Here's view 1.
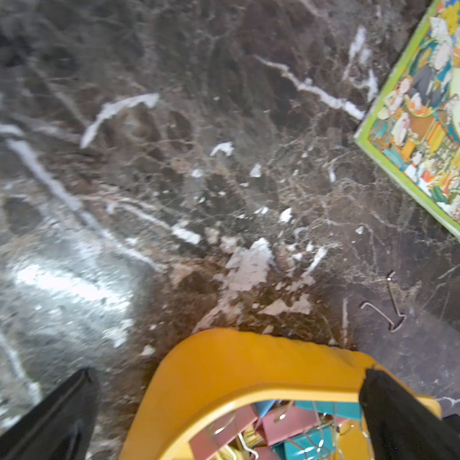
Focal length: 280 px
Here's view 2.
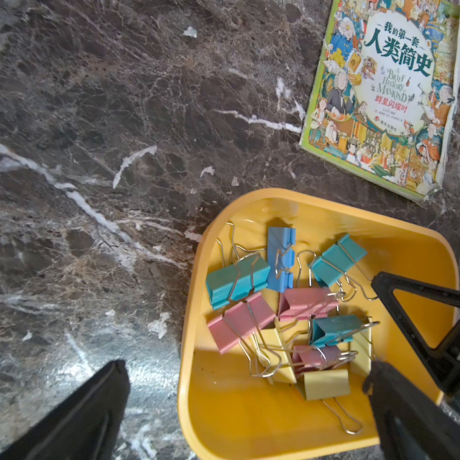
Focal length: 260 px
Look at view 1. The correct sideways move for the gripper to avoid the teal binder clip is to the left.
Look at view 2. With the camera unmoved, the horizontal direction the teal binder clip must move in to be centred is left.
